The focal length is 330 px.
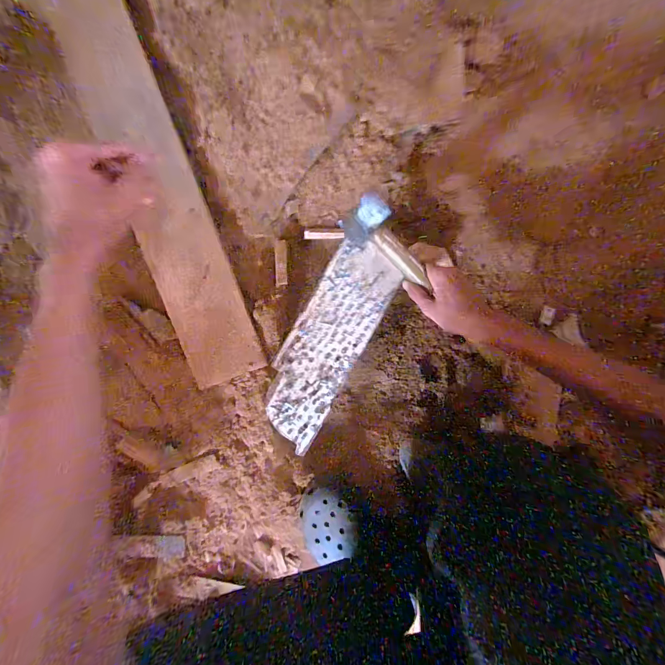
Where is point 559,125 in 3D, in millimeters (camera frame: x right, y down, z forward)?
(326, -297, 471)

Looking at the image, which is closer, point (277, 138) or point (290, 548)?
point (277, 138)

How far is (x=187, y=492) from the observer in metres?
0.571

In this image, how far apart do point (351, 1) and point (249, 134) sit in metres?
0.266

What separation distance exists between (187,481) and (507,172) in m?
0.739

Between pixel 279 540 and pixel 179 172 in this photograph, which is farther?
pixel 279 540

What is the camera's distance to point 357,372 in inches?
23.56

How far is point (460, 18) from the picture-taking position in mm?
513

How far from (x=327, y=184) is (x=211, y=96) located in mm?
222

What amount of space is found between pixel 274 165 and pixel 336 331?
0.913 ft

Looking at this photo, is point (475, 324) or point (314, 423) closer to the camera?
point (314, 423)

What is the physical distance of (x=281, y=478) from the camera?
54.7 cm

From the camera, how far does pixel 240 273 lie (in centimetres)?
53.4

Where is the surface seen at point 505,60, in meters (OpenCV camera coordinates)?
(0.262, -0.412, 0.497)

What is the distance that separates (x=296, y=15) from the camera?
19.74 inches

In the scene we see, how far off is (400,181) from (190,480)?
0.623m

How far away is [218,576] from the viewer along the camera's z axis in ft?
1.915

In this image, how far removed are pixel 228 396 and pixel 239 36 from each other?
22.61 inches

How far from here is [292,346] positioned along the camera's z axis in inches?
19.97

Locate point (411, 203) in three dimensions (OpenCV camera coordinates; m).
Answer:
(0.134, -0.218, 0.554)

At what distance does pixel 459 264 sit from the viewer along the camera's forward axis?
1.890 ft
